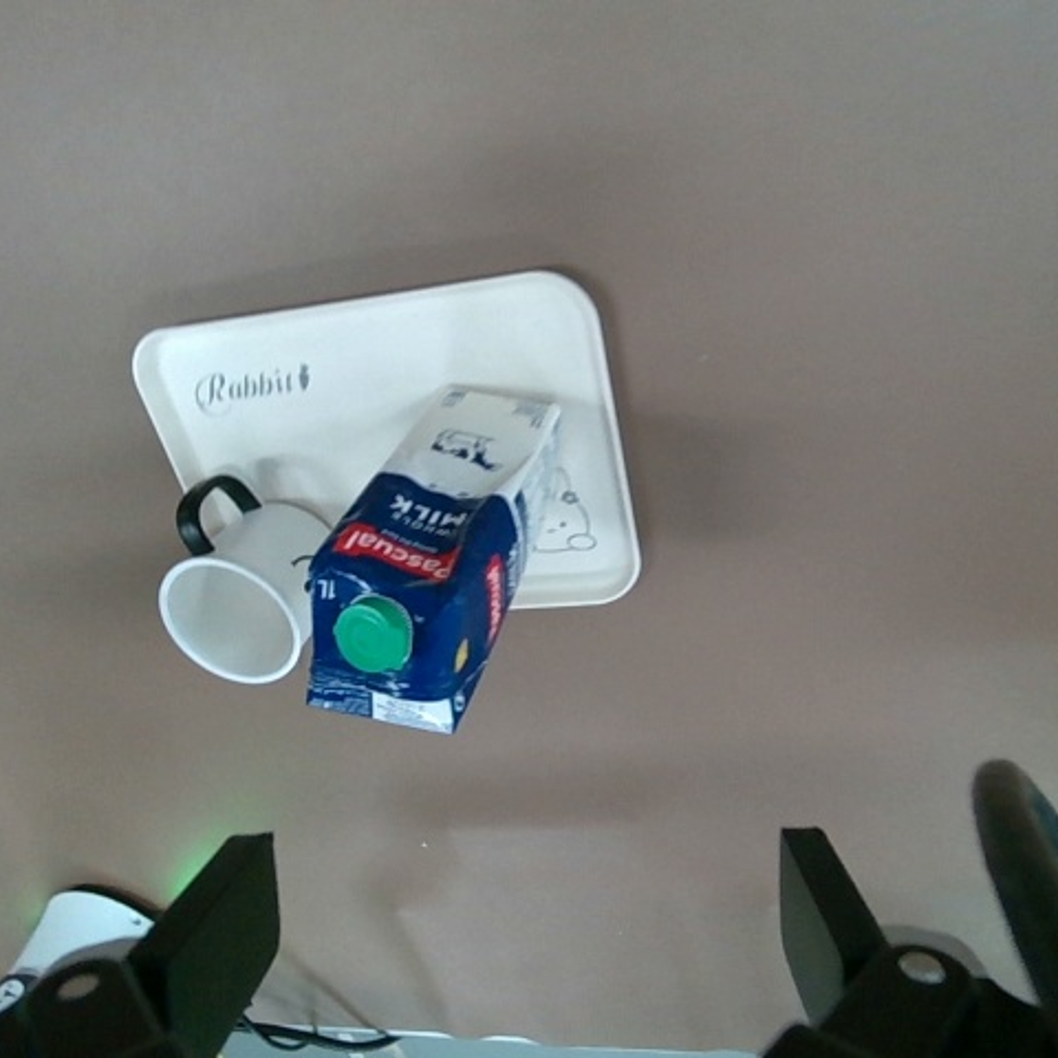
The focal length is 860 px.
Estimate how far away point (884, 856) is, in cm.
66.7
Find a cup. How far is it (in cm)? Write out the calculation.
Location: (234, 605)
Edge pixels: (219, 675), (258, 501)
Apparent span = √((258 - 219)² + (675 - 501)²) = 178 px
Physical span ≈ 11.8 cm
Depth = focal length · physical span / apparent span = 860 · 11.8 / 178 = 57.0 cm
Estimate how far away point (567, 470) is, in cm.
53.8
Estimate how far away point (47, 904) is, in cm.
93.2
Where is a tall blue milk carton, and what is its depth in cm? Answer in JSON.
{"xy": [415, 574], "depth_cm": 36.5}
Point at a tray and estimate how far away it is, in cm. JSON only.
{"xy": [294, 402], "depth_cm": 54.8}
